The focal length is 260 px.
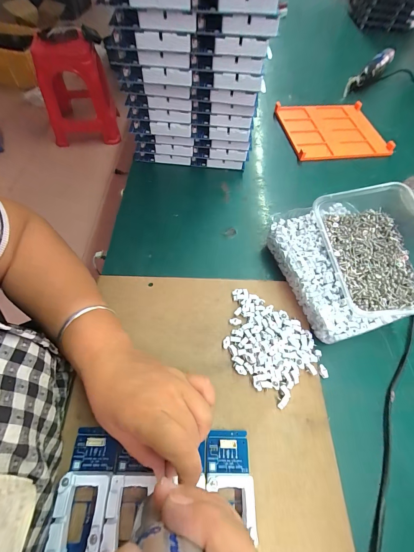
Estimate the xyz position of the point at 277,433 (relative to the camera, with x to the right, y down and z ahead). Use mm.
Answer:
(71, 158, 258)

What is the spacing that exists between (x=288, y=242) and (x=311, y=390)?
0.575ft

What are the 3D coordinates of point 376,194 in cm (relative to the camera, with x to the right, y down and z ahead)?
(21.2, -10.1, 32.1)

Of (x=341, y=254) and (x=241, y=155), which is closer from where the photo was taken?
(x=341, y=254)

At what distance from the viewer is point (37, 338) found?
7.62 inches

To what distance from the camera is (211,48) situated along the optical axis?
285 millimetres

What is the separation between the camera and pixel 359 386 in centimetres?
28.8

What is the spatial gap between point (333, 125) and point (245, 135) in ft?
0.814

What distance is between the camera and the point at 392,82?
0.617 m

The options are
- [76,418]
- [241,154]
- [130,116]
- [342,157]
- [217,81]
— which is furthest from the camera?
[342,157]

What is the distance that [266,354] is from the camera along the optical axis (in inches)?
11.24

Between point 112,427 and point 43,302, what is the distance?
0.138 meters

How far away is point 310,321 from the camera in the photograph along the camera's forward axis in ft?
1.021

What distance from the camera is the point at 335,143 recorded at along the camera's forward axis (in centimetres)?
49.2

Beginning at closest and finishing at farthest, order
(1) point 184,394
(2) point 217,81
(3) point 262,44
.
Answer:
(1) point 184,394 < (3) point 262,44 < (2) point 217,81

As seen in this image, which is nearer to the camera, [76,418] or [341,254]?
[76,418]

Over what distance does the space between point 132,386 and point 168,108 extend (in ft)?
1.220

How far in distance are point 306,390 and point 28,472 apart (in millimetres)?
249

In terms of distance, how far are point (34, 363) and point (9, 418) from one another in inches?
1.45

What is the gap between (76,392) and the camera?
0.849 feet

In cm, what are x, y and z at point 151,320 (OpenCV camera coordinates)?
(-6.6, 5.3, 30.8)

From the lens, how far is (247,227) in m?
0.391

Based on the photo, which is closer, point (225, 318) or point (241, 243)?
point (225, 318)
